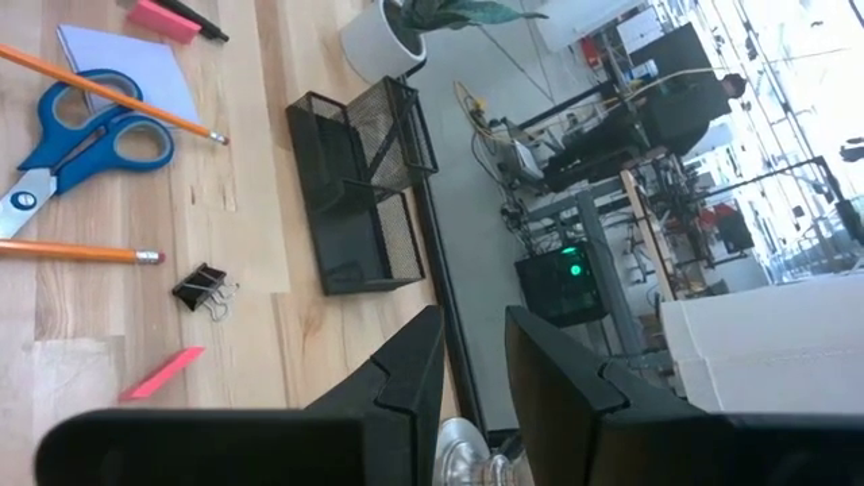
<question>If the camera photo were rotated 360 degrees, which side of the blue-handled scissors at column 56, row 170 would the binder clip at column 203, row 289 appear on: left or right?
a: right b: left</question>
<answer>a</answer>
<question>If this photo were mirrored horizontally, which would appear on the right, the binder clip at column 203, row 289 or the blue-handled scissors at column 56, row 170?
a: the binder clip b: the blue-handled scissors</question>
<answer>b</answer>
